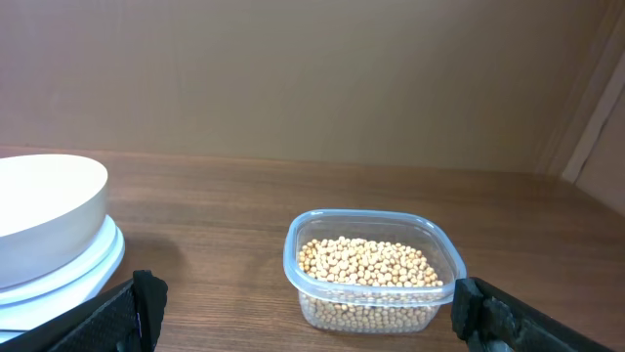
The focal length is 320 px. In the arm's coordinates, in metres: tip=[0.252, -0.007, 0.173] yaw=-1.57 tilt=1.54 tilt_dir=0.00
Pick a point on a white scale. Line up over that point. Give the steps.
White scale: pixel (37, 299)
Where the gripper would land: below the picture
Error right in the picture ≈ -0.228 m
Error up in the picture ≈ 0.125 m
Picture right, in the arm's axes = (cos(yaw), sin(yaw)) = (cos(-1.57), sin(-1.57)) = (0.001, -1.000)
Picture up, in the arm's axes = (-sin(yaw), cos(yaw)) = (1.000, 0.001)
Move = error right * picture right + error up * picture up = -0.228 * (0.001, -1.000) + 0.125 * (1.000, 0.001) = (0.125, 0.228) m
Target = tip + move = (0.252, -0.007) + (0.125, 0.228) = (0.377, 0.221) m
Distance to move = sqrt(0.125^2 + 0.228^2) = 0.260 m
Lined up already (within 0.02 m)? 0.260 >= 0.02, so no
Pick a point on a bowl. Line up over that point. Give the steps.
Bowl: pixel (53, 184)
Where the gripper would land: below the picture
Error right in the picture ≈ -0.286 m
Error up in the picture ≈ 0.241 m
Picture right, in the arm's axes = (cos(yaw), sin(yaw)) = (cos(-1.57), sin(-1.57)) = (0.001, -1.000)
Picture up, in the arm's axes = (-sin(yaw), cos(yaw)) = (1.000, 0.001)
Move = error right * picture right + error up * picture up = -0.286 * (0.001, -1.000) + 0.241 * (1.000, 0.001) = (0.241, 0.286) m
Target = tip + move = (0.252, -0.007) + (0.241, 0.286) = (0.493, 0.279) m
Distance to move = sqrt(0.241^2 + 0.286^2) = 0.374 m
Lined up already (within 0.02 m)? 0.374 >= 0.02, so no
